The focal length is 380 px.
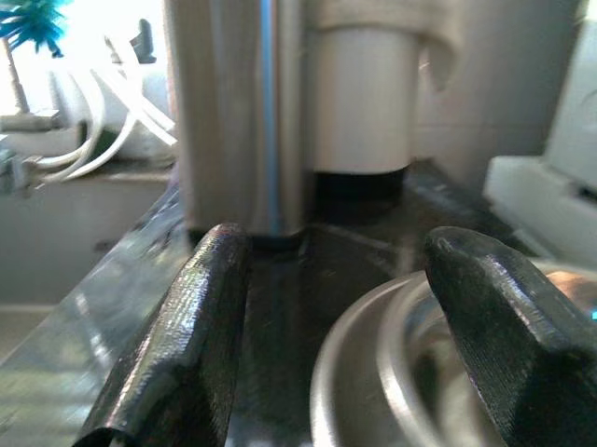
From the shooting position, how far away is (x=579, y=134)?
33.9 cm

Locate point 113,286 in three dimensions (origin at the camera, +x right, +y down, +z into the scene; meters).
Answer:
(-0.126, 0.045, 0.254)

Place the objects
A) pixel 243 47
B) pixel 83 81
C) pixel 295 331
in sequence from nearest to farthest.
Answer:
pixel 295 331, pixel 243 47, pixel 83 81

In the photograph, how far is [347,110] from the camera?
1.201ft

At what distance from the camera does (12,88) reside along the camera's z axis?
0.496m

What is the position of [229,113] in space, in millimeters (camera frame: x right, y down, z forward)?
(-48, -76, 264)

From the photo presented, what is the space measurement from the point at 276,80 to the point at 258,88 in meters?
0.013

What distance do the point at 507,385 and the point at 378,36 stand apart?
34.1 cm

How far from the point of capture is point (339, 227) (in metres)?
0.343

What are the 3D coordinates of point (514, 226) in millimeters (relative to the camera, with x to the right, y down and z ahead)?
(246, 7, 416)

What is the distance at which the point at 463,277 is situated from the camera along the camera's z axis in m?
0.078

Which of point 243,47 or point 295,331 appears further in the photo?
point 243,47

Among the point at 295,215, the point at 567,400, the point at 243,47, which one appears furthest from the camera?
the point at 295,215

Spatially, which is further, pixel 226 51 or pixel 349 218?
pixel 349 218

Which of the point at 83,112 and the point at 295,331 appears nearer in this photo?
the point at 295,331

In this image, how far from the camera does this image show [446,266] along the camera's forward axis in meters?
0.085

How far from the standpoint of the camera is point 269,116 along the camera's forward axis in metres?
0.262

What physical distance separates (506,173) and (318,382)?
39.8 centimetres

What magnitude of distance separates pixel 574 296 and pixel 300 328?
13.4 cm

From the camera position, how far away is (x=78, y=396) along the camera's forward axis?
0.172 metres

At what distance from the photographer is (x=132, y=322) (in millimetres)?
219

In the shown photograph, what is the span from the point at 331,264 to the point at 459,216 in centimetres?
16.7

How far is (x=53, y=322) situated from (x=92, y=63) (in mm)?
397
